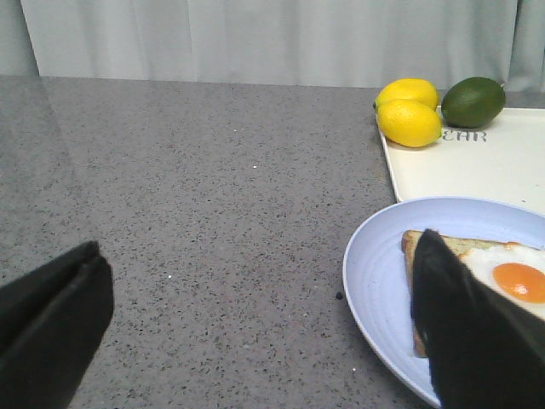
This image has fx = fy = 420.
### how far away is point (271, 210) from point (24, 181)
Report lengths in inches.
That's roughly 11.3 in.

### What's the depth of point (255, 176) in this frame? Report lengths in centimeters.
Close to 48.7 cm.

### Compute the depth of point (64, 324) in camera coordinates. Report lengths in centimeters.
That's 7.8 cm.

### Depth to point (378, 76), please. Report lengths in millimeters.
That's 708 mm.

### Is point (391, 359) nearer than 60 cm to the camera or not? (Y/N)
Y

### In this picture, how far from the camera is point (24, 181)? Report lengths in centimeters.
Close to 47.9 cm.

